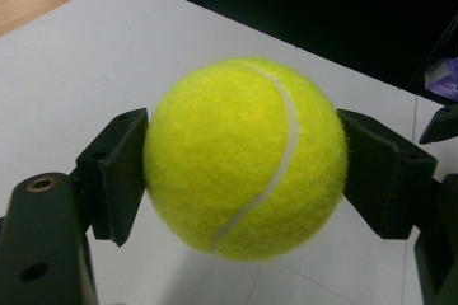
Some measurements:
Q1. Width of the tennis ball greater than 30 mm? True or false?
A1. True.

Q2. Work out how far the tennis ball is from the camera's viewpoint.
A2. ~75 mm.

